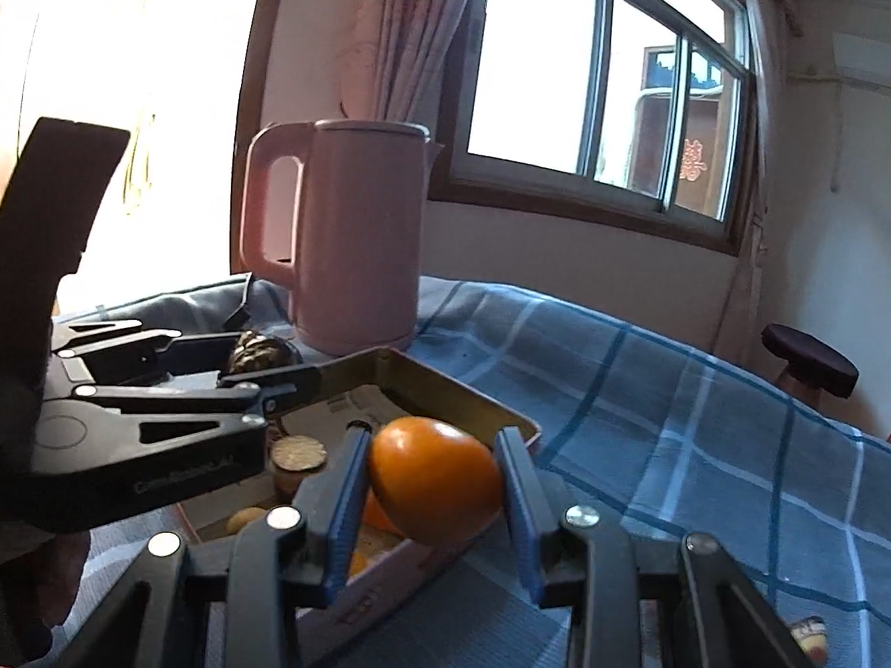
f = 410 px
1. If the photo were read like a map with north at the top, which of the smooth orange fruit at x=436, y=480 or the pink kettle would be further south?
the smooth orange fruit
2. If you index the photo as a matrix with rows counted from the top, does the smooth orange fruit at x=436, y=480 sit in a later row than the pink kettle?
yes
